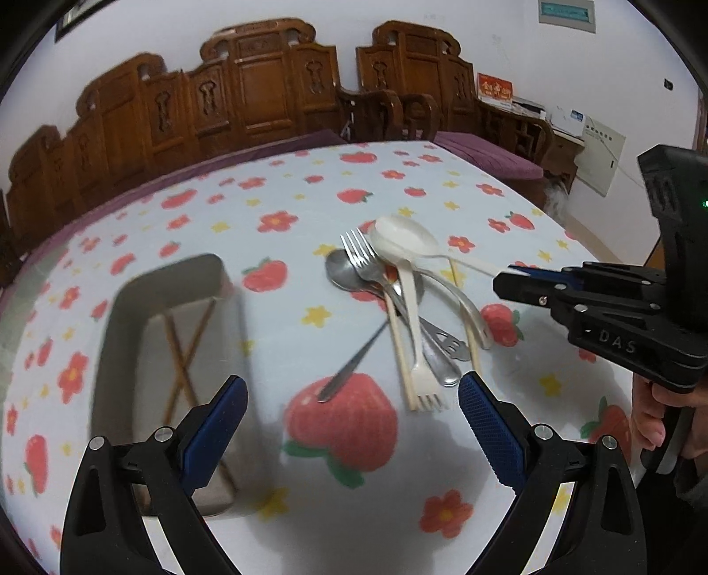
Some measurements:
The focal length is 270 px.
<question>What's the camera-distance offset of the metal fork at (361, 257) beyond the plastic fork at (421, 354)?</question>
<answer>roughly 55 millimetres</answer>
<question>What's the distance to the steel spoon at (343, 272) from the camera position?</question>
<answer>roughly 256 millimetres</answer>
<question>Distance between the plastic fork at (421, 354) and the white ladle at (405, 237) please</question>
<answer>roughly 101 millimetres</answer>
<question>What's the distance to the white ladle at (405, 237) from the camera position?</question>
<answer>roughly 231 millimetres</answer>
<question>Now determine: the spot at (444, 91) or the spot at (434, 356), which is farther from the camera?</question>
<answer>the spot at (444, 91)</answer>
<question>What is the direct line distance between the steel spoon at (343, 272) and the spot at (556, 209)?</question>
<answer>roughly 1732 millimetres</answer>
